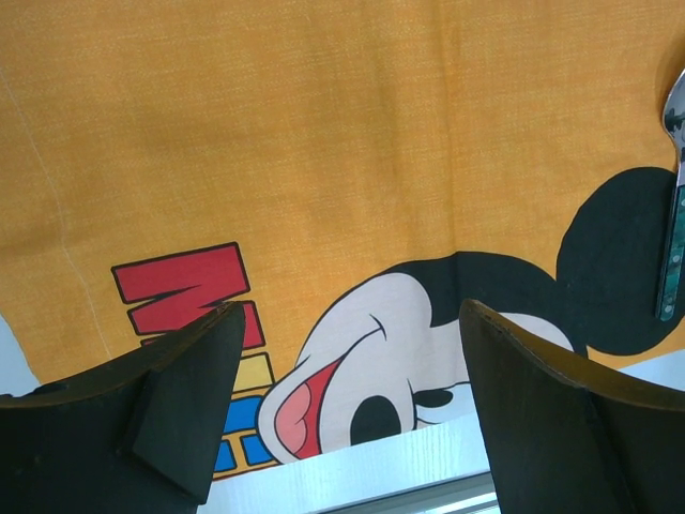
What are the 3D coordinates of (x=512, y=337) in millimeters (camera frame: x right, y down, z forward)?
(41, 20, 104)

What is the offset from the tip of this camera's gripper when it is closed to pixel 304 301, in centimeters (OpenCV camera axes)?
(-3.0, 1.0, 12.9)

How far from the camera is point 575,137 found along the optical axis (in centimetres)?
27.7

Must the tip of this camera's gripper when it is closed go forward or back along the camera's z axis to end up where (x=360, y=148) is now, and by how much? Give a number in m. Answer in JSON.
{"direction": "forward", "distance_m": 0.100}

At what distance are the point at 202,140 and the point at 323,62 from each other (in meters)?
0.08

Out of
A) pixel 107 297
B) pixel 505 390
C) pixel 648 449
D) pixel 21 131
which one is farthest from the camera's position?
pixel 107 297

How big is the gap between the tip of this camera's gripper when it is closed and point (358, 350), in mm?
156

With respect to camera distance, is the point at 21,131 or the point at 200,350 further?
the point at 21,131

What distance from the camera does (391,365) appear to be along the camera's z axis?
1.010ft

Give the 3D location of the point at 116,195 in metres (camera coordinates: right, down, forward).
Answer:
(-0.129, -0.035, 0.231)

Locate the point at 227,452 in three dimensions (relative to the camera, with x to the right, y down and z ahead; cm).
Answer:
(-8.8, 14.3, 30.4)

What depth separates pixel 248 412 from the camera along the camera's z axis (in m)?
0.30

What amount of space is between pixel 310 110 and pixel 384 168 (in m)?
0.06

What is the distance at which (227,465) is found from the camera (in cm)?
30.7

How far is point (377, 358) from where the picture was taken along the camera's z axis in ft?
0.99

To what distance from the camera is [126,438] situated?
0.07 meters

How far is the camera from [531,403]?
8.9 cm

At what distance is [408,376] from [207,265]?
0.17 metres

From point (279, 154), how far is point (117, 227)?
10.2 cm

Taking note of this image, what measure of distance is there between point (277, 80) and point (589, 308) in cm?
28.6

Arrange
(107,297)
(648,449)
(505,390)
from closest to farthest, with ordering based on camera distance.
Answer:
(648,449)
(505,390)
(107,297)

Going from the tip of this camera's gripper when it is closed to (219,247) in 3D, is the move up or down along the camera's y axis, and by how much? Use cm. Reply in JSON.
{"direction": "up", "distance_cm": 2.5}

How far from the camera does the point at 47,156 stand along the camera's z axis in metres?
0.22

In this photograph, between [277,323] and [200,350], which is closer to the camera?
[200,350]

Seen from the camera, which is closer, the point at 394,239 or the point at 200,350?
the point at 200,350

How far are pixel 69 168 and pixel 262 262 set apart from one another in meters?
0.12

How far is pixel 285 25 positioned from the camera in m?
0.22
